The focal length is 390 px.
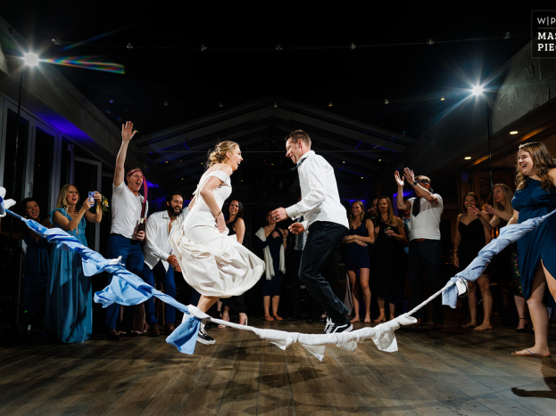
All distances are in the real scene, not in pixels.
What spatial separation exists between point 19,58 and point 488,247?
15.7 ft

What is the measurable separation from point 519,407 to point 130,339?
10.5 feet

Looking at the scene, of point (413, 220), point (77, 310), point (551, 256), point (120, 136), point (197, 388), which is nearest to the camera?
point (197, 388)

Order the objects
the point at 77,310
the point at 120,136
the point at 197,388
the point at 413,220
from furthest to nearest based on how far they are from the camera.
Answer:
the point at 120,136 > the point at 413,220 > the point at 77,310 > the point at 197,388

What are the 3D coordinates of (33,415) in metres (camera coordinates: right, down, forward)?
(-1.03, 0.88, 1.67)

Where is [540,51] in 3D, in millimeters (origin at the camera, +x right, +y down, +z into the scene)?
(2911, -1742, 4284)

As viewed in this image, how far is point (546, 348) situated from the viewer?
271 cm

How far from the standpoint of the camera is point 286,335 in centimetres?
198

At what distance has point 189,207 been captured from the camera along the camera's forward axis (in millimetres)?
3126

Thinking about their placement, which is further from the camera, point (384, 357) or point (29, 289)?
point (29, 289)

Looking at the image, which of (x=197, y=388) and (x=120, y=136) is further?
(x=120, y=136)

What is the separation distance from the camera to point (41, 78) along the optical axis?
4681mm

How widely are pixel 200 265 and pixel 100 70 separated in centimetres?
376

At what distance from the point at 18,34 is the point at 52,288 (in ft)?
9.06

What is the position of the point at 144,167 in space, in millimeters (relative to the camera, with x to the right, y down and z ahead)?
(-2997, -900, 8826)

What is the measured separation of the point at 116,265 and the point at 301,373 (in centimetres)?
123

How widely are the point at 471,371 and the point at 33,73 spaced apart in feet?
17.0

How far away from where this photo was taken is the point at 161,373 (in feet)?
7.75

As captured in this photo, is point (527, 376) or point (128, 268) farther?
point (128, 268)

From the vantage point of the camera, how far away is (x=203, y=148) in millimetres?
9098

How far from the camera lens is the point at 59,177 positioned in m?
5.87

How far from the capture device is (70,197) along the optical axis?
3.95m

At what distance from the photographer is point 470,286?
429cm
